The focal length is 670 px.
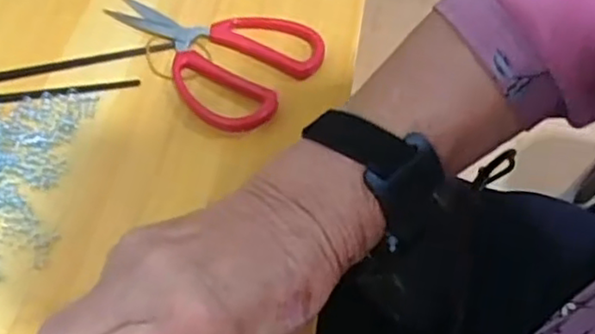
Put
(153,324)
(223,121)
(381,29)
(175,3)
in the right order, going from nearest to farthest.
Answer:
(153,324)
(223,121)
(175,3)
(381,29)

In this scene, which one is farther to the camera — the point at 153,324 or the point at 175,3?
the point at 175,3

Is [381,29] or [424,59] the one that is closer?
[424,59]

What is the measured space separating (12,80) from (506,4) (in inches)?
12.82

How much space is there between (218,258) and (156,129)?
0.19 metres

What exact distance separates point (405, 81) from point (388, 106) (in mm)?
18

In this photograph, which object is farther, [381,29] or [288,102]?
[381,29]

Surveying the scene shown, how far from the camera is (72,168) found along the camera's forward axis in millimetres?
414

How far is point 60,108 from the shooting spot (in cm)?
44.0

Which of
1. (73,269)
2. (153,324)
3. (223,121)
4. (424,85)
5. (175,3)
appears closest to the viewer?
(153,324)

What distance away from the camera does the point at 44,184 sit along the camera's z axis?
1.333ft

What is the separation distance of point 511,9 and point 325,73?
0.17 meters

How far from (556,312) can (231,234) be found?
0.25 m

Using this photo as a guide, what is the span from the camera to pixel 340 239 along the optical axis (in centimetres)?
29.1

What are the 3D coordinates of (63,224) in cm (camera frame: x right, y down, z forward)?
(-13.7, 3.3, 39.2)

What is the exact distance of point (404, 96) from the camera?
312mm

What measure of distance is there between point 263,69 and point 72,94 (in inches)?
5.13

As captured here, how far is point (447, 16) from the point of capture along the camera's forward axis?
0.32 meters

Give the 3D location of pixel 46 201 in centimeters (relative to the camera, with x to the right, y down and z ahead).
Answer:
(-15.0, 2.0, 40.0)

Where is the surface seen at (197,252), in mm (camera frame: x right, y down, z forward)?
(-38, 33, 257)

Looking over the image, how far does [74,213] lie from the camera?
0.40 meters

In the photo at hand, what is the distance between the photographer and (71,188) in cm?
40.5

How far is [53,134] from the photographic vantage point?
1.401 feet
